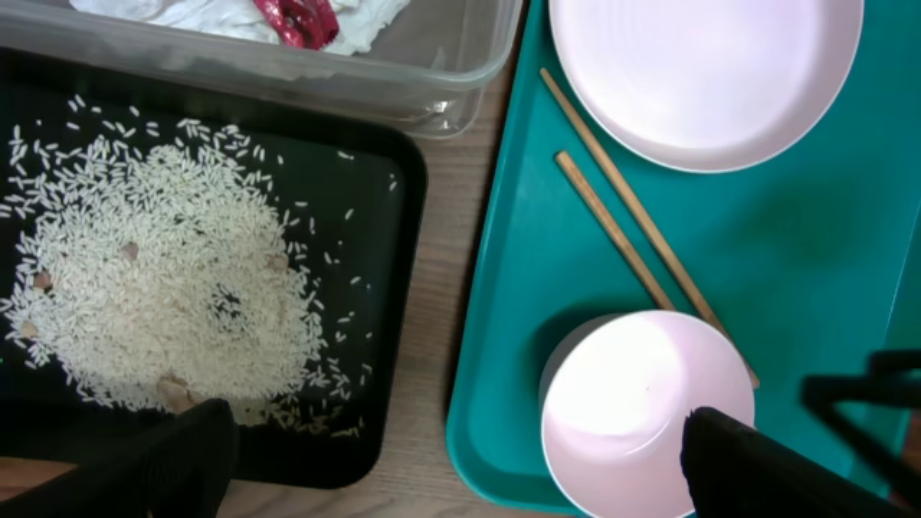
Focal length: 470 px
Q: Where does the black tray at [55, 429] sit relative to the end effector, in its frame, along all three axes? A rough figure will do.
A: Left: 0.22 meters / down: 0.12 meters / forward: 0.11 meters
